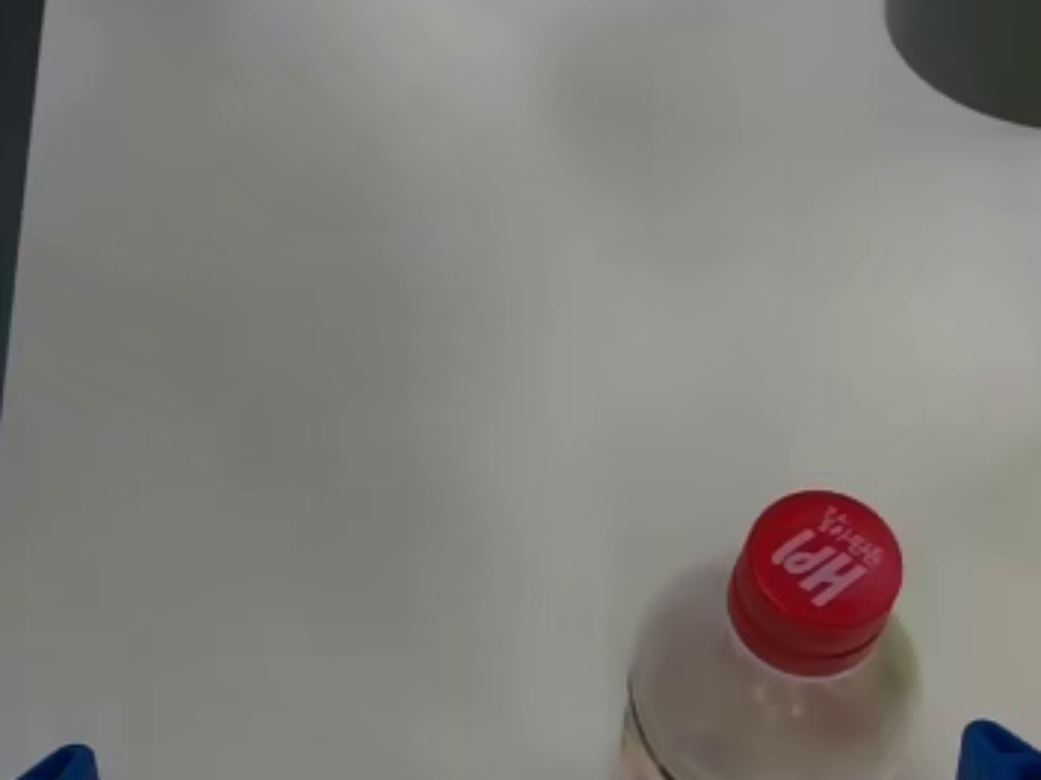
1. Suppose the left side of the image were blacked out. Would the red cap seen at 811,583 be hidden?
no
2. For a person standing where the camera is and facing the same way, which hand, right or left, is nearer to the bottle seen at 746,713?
right
